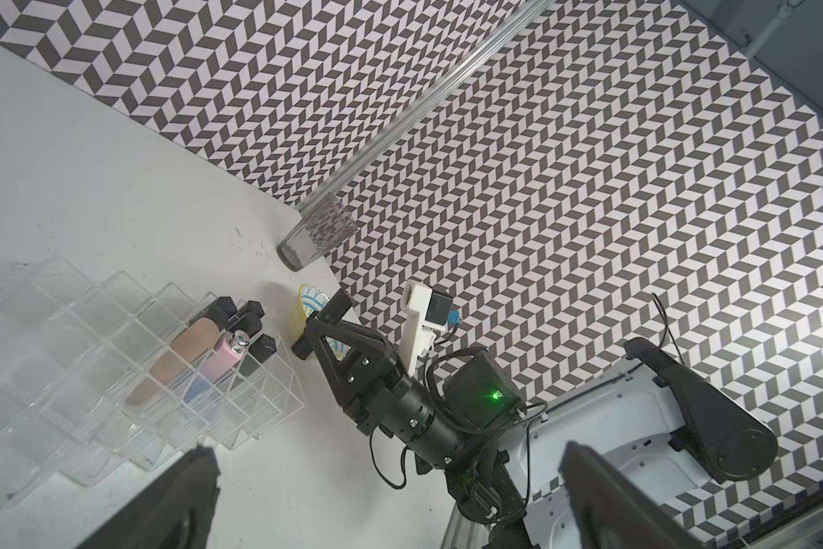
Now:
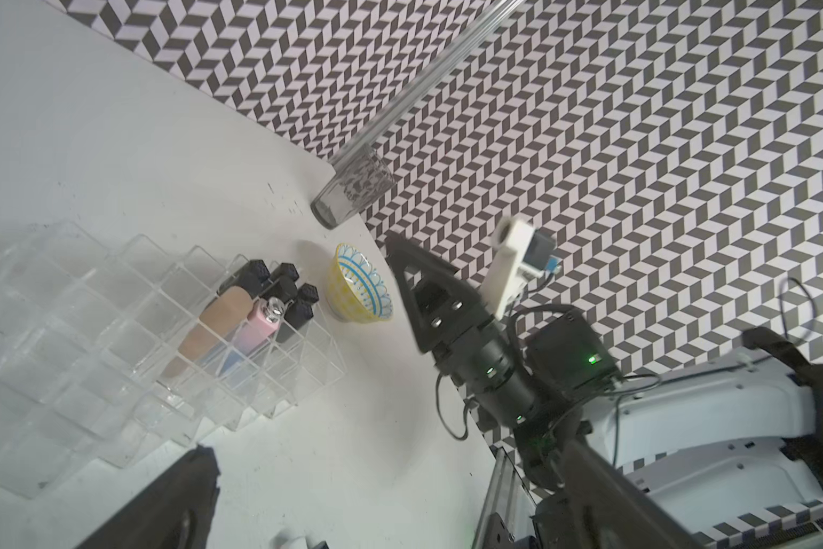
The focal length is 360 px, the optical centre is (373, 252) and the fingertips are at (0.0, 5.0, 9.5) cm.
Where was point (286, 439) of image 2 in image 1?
[245, 467]
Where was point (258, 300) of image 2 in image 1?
[225, 333]
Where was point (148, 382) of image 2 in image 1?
[115, 406]
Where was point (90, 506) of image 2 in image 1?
[55, 520]
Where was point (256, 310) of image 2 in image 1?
[222, 341]
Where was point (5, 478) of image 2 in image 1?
out of view
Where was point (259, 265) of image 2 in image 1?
[227, 301]
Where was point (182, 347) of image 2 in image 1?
[152, 371]
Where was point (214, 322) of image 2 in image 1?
[183, 350]
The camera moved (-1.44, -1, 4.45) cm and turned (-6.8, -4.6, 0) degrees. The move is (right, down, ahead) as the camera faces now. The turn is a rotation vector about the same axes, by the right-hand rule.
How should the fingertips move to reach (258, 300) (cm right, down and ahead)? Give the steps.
In image 1: (225, 333)
Lens distortion: small, but non-square pixels can throw off triangulation
Depth by eye ≈ 28.2 cm
Right of the camera ≈ -9.1 cm
Down from the camera ≈ 3.6 cm
Offset = (right, down, depth) - fingertips = (-9.1, 3.6, 28.2) - (0.0, 5.0, 9.5) = (-9.1, -1.4, 18.7) cm
Between the fingers? no
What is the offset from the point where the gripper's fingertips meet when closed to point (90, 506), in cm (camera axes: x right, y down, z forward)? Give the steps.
In image 1: (55, 520)
Lens distortion: small
Corrected for the turn = (55, 520) rotated by (6.8, 4.6, 0) degrees = (123, 445)
Shift in y = 445 - 506 = -61 px
Pixels from centre = 445 - 252 = 193 px
Depth = (focal length * move down - pixels from centre * move ahead) / shift = (360 * (-1) - 193 * 4.45) / (-61) = (-360 - 858.85) / (-61) = -1218.85 / (-61) = 20.0 cm
Right of the camera ≈ -16.0 cm
Down from the camera ≈ 13.3 cm
Offset = (right, down, depth) - fingertips = (-16.0, 13.3, 20.0) - (0.0, 5.0, 9.5) = (-16.0, 8.3, 10.5) cm
Between the fingers? no
